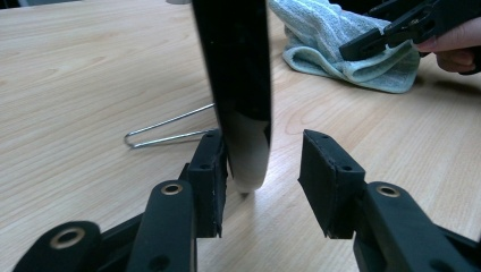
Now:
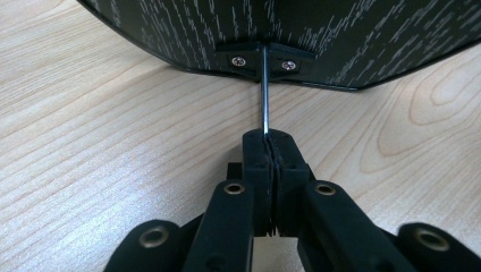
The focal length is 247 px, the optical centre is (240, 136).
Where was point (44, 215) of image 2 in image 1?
[34, 194]
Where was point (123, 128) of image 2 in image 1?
[94, 144]
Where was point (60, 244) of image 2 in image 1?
[45, 208]
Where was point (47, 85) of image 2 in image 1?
[40, 121]
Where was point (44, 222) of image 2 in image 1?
[34, 198]
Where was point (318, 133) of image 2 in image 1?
hidden
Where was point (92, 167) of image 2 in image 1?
[70, 166]
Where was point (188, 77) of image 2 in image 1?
[142, 114]
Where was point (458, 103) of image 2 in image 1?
[317, 122]
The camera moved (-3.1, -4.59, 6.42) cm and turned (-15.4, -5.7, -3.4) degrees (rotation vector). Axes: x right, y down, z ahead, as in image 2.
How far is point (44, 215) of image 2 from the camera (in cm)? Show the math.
Match in image 1: (34, 194)
Lens distortion: small
Corrected for the turn = (34, 194) rotated by (15.4, 5.7, 3.4) degrees = (75, 114)
Parallax in y = 114 - 215 = -101 px
Pixels from centre = 114 - 136 = -22 px
Depth = (focal length · move down - pixels from centre · move ahead) / parallax = (247 · (-4.59) - (-22) · 6.42) / (-101) = (-1133.73 - (-141.24)) / (-101) = -992.49 / (-101) = 9.8 cm
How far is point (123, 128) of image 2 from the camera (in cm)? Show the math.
Match in image 1: (94, 144)
Lens distortion: small
Corrected for the turn = (94, 144) rotated by (15.4, 5.7, 3.4) degrees = (123, 70)
Parallax in y = 70 - 128 = -58 px
Pixels from centre = 70 - 136 = -66 px
Depth = (focal length · move down - pixels from centre · move ahead) / parallax = (247 · (-4.59) - (-66) · 6.42) / (-58) = (-1133.73 - (-423.72)) / (-58) = -710.01 / (-58) = 12.2 cm
